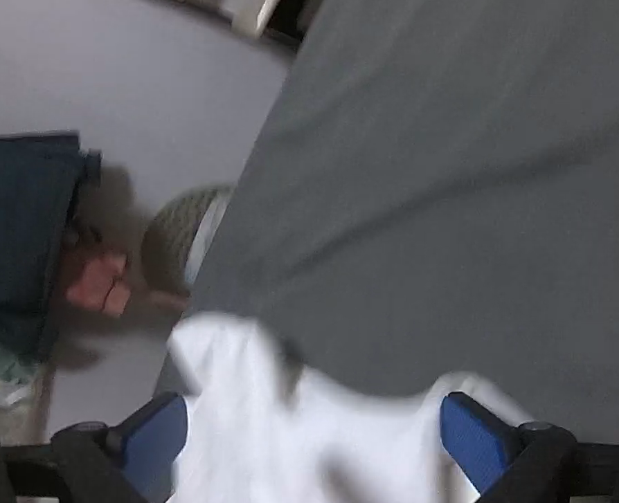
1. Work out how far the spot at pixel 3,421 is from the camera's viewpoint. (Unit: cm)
108.5 centimeters.
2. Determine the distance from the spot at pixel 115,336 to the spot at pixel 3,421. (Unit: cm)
Best guess: 45.6 centimeters.
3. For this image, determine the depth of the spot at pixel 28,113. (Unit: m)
Roughly 1.307 meters from the viewpoint.
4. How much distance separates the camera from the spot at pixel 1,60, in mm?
Estimated at 1220 millimeters.
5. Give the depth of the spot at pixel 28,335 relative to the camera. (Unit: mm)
Roughly 1154 millimeters from the viewpoint.
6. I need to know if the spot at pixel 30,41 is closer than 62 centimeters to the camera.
no
